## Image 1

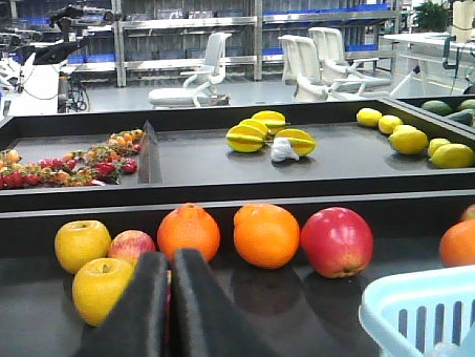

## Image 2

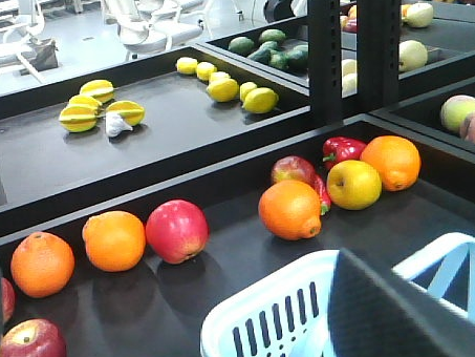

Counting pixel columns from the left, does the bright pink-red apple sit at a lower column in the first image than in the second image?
no
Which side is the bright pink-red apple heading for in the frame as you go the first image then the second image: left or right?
left
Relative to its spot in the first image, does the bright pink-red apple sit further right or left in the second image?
left
